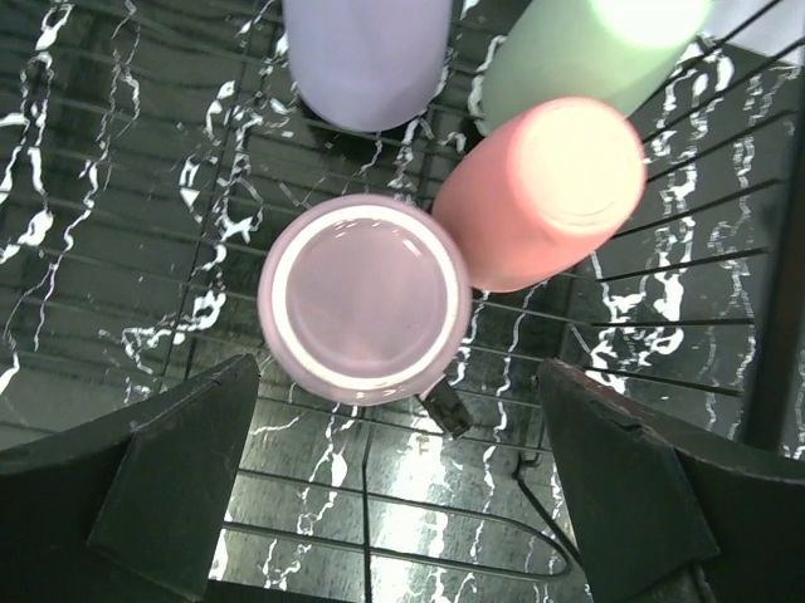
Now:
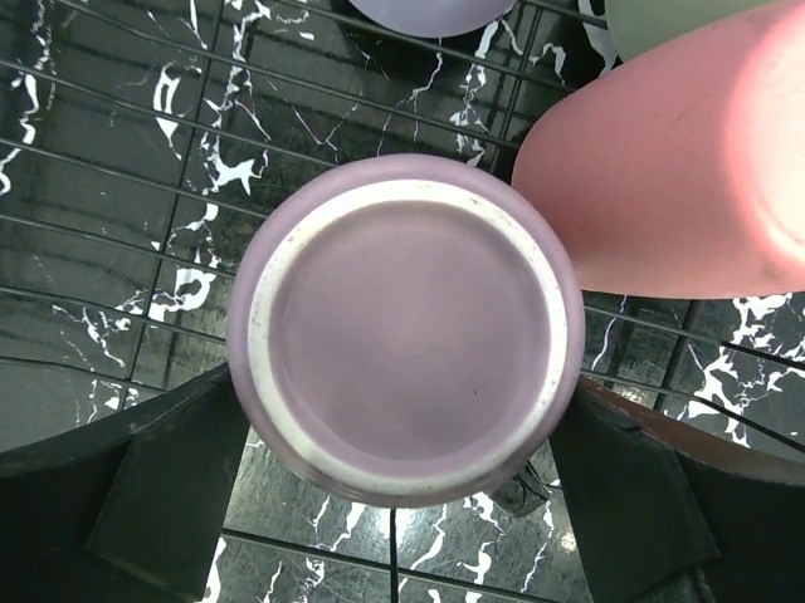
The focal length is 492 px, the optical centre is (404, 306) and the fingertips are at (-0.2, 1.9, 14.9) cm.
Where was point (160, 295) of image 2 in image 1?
[182, 318]
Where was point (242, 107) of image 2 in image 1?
[242, 183]
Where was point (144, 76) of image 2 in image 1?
[173, 165]
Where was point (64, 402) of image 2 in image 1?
[104, 407]
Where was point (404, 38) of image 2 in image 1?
[354, 133]
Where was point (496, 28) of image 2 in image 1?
[416, 124]
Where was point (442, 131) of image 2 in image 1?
[383, 191]
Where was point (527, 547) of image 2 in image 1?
[474, 505]
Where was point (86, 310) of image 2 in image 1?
[124, 333]
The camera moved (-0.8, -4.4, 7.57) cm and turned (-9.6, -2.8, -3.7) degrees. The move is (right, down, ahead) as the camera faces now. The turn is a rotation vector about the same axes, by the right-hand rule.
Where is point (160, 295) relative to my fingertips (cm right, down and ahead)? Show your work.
Match in image 1: (182, 318)
Lens distortion: small
Without the rotation = (182, 318) rotated by (9.6, 2.8, 3.7) degrees = (210, 222)
Parallax in y = 222 − 295 = -73 px
Pixels from centre = 222 − 306 = -84 px
Depth = (focal length × move down − pixels from centre × move ahead) ÷ parallax = (492 × (-4.4) − (-84) × 7.57) ÷ (-73) = (-2164.8 − (-635.88)) ÷ (-73) = -1528.92 ÷ (-73) = 20.9 cm
Right of the camera = (x − centre x) × depth ÷ focal length = (160 − 404) × 20.9 ÷ 492 = -10.4 cm
Down from the camera = (y − centre y) × depth ÷ focal length = (295 − 306) × 20.9 ÷ 492 = -0.5 cm
Offset = (right, down, depth) − fingertips = (-10.4, -0.5, 20.9) − (-0.2, 1.9, 14.9) = (-10.2, -2.4, 6.0) cm
Between the fingers? no
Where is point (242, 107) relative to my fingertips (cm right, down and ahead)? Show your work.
Match in image 1: (242, 183)
Lens distortion: small
Without the rotation = (242, 183) rotated by (9.6, 2.8, 3.7) degrees = (271, 83)
Parallax in x = 271 − 242 = 29 px
Pixels from centre = 271 − 404 = -133 px
Depth = (focal length × move right − pixels from centre × move ahead) ÷ parallax = (492 × (-0.8) − (-133) × 7.57) ÷ 29 = (-393.6 − (-1006.81)) ÷ 29 = 613.21 ÷ 29 = 21.1 cm
Right of the camera ≈ -7.1 cm
Down from the camera ≈ -8.7 cm
Offset = (right, down, depth) − fingertips = (-7.1, -8.7, 21.1) − (-0.2, 1.9, 14.9) = (-6.9, -10.6, 6.2) cm
Between the fingers? no
